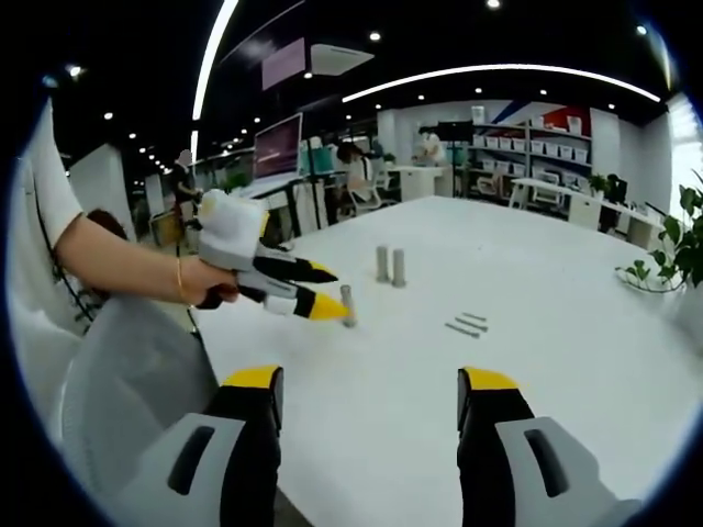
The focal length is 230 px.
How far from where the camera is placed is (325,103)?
166.4 cm

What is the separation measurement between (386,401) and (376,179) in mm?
2498

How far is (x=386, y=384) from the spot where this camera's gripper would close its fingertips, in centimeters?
12.2

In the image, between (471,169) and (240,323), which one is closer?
(240,323)

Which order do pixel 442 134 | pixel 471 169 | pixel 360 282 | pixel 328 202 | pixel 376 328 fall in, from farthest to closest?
1. pixel 471 169
2. pixel 442 134
3. pixel 328 202
4. pixel 360 282
5. pixel 376 328

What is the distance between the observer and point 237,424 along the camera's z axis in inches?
3.08

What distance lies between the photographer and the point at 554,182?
284.7 cm

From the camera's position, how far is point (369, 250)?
0.562m

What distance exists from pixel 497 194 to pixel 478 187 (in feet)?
1.297

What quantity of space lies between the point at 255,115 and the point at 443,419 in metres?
5.826

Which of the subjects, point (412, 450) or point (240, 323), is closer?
point (412, 450)

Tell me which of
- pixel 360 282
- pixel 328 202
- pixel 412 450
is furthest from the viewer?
pixel 328 202

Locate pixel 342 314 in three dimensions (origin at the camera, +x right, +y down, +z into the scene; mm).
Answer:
(-24, 52, 259)

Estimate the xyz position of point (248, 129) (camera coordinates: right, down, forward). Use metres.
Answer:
(-2.662, -3.245, 4.241)

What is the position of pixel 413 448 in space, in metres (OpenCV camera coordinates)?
(0.045, 0.160, 0.157)

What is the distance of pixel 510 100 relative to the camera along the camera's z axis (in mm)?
3489

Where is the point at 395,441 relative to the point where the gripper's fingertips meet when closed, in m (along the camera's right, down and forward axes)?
(0.026, 0.095, 0.040)

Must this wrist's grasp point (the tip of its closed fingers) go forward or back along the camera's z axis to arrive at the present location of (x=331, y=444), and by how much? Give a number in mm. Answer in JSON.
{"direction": "forward", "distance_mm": 42}

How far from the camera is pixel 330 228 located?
2.498 feet

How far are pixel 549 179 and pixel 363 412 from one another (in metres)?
4.839

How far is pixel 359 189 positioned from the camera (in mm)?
2414

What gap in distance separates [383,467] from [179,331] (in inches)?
13.18

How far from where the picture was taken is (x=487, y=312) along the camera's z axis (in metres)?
0.313

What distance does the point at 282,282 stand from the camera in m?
0.239

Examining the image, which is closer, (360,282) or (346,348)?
(346,348)

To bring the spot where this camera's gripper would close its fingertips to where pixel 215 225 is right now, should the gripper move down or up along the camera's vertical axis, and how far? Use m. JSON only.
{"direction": "up", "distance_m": 0.102}

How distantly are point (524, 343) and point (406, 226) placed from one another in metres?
0.526
